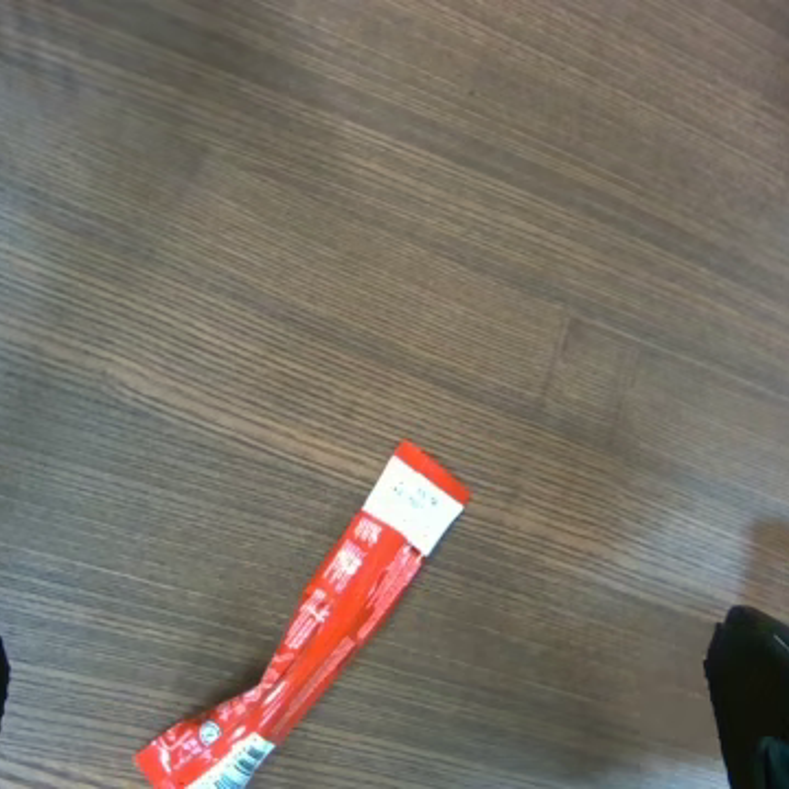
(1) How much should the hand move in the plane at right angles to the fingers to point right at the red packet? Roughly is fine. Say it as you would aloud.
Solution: fifty-one millimetres left, one hundred forty millimetres down
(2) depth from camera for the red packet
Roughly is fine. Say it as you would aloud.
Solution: two hundred thirty-eight millimetres
